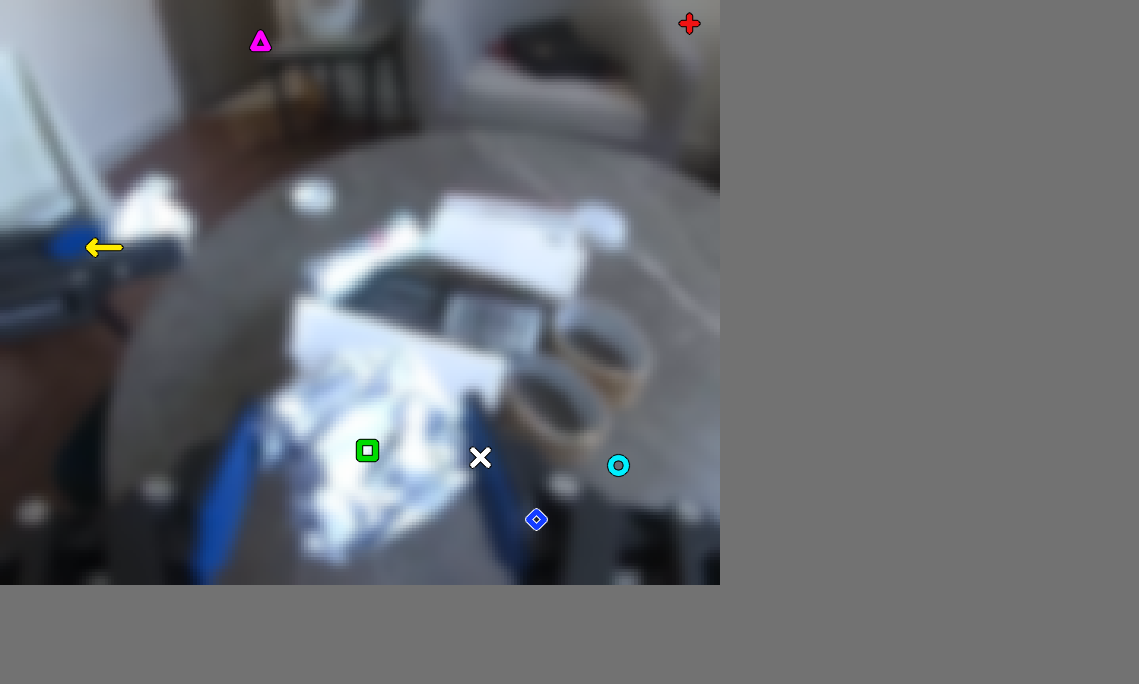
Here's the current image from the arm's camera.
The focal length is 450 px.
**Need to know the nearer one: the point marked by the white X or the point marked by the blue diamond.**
the point marked by the blue diamond

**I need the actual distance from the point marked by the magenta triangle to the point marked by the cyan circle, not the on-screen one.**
~293.4 cm

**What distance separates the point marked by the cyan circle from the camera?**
~15.5 cm

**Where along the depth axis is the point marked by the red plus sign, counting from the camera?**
~99.1 cm

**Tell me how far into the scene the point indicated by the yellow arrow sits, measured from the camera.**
~21.8 cm

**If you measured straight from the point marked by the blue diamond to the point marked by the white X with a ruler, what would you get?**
~2.4 cm

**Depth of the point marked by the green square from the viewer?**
~9.4 cm

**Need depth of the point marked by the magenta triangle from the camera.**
~245.3 cm

